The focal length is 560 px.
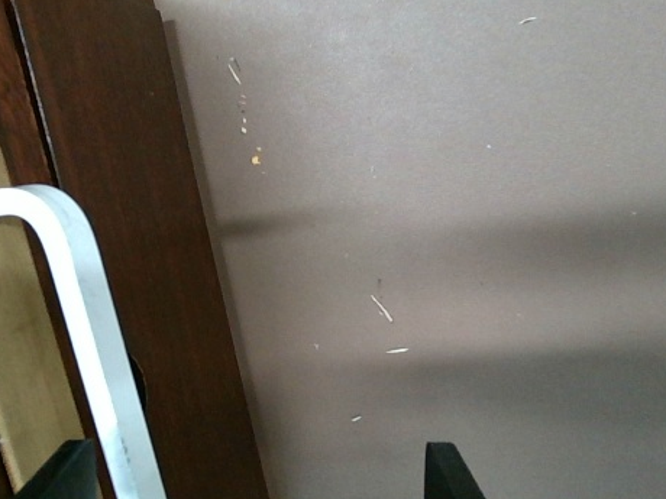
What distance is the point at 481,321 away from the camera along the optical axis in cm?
28.2

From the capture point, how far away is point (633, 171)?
25.0 cm

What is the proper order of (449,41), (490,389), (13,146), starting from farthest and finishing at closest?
(490,389)
(449,41)
(13,146)

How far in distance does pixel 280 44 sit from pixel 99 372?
18.7 centimetres

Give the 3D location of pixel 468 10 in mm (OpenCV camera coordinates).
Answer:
(60, -106, 251)

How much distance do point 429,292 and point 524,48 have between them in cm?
12.1

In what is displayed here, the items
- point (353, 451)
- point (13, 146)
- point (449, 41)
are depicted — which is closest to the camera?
point (13, 146)

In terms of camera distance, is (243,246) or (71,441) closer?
(71,441)

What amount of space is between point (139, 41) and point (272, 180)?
0.303 ft

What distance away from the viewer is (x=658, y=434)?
273mm

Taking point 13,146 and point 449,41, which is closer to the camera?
point 13,146

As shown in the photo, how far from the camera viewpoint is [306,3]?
0.874 ft

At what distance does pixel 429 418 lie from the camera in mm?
300

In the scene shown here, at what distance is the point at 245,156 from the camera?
0.29m

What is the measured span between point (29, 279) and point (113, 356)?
0.04 metres

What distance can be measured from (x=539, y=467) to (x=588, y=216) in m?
0.13

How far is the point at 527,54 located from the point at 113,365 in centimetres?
21.1

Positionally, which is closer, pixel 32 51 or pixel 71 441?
pixel 71 441

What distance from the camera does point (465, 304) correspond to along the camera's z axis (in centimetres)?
28.2

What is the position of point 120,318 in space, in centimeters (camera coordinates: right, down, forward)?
(-8.3, 2.7, 21.4)

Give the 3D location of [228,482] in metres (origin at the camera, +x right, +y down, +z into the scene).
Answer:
(-0.053, 0.118, 0.282)

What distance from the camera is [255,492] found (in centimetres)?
31.4

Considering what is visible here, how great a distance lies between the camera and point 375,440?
0.31 m
